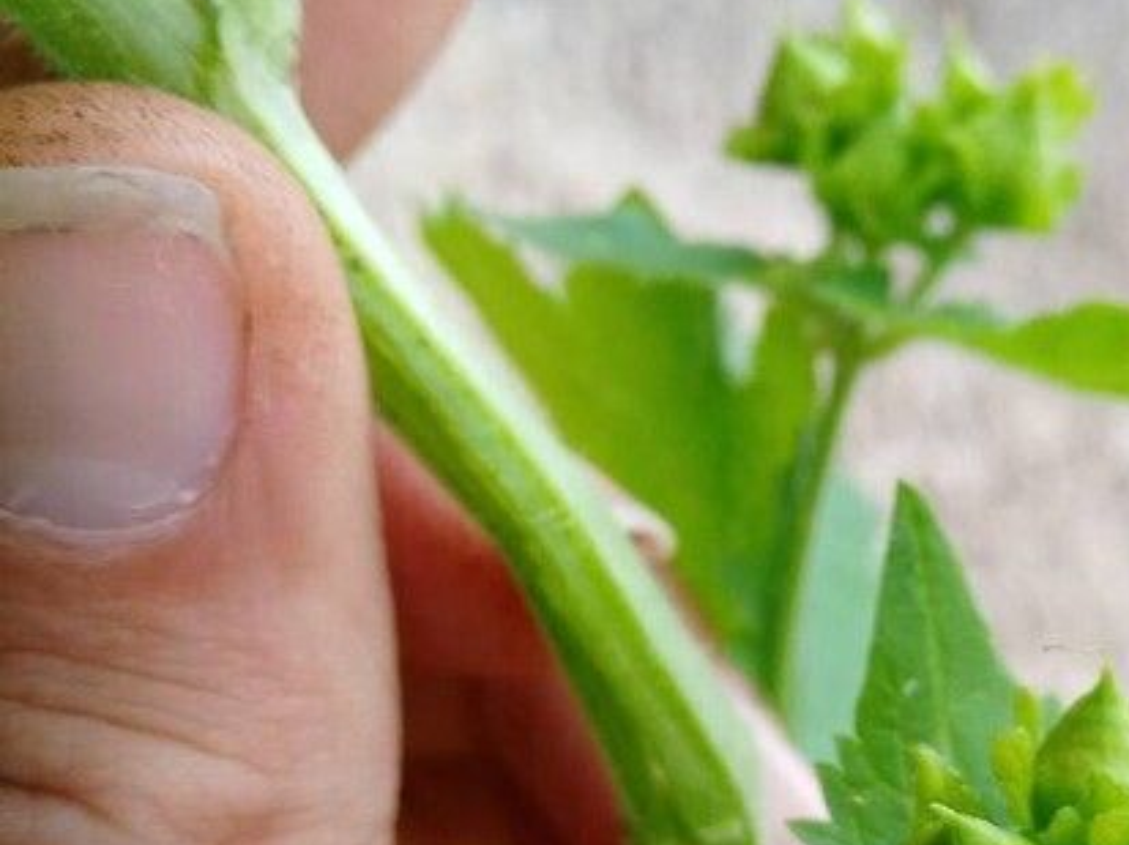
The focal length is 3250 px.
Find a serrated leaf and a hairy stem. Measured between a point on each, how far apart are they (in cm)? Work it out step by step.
Serrated leaf: at (657, 397), depth ≈ 21.4 cm
Hairy stem: at (807, 526), depth ≈ 20.5 cm
Gap across the image ≈ 1.3 cm
Depth gap = 21.4 - 20.5 = 0.9 cm
Total distance = √(gap across the image² + depth gap²) = √(1.3² + 0.9²) = 1.6 cm
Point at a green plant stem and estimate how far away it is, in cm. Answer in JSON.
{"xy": [548, 540], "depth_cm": 17.5}
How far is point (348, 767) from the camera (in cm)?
17.8
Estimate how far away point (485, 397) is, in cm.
17.3
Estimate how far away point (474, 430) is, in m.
0.17
